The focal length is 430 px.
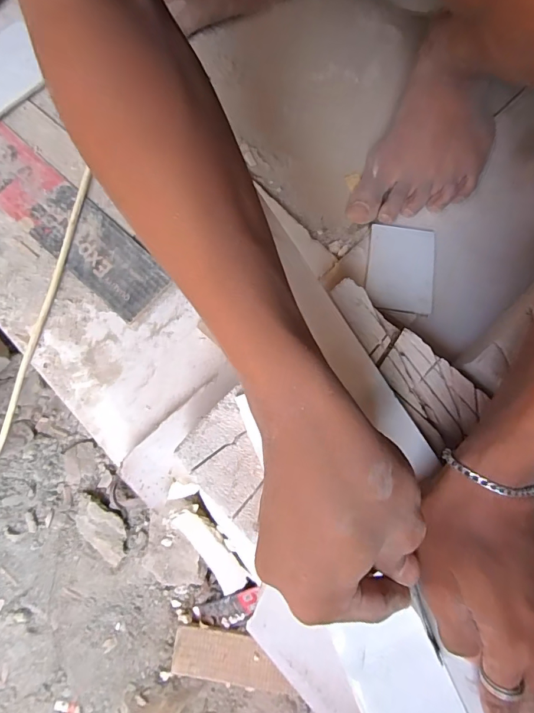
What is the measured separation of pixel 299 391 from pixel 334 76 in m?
0.456

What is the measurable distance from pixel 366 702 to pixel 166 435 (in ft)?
0.777

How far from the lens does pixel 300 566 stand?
0.648 ft

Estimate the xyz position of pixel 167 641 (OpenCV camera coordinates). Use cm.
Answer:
(-11.0, 31.1, 48.1)

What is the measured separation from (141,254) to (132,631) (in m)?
0.411

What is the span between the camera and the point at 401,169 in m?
0.431

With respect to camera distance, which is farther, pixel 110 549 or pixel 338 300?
pixel 110 549

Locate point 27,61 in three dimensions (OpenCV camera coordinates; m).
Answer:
(-0.275, -0.339, 0.465)

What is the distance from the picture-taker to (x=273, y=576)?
0.212 m

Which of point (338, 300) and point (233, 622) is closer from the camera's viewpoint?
point (338, 300)

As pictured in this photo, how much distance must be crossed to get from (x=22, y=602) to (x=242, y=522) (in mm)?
356

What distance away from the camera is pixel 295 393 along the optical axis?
0.187 metres

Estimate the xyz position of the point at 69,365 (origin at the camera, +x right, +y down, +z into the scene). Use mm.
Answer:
(-194, 8, 416)

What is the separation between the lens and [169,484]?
1.274 feet

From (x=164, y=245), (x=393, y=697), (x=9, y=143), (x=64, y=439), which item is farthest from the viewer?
(x=64, y=439)

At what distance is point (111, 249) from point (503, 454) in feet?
1.233

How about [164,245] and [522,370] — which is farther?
[522,370]

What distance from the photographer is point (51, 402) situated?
532mm

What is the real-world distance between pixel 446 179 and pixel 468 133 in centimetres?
4.9

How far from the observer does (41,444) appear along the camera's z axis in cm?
51.9

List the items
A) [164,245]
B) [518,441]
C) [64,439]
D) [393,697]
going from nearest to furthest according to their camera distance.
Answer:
1. [164,245]
2. [518,441]
3. [393,697]
4. [64,439]

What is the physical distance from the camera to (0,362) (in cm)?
51.0

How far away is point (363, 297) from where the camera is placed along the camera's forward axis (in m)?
0.341
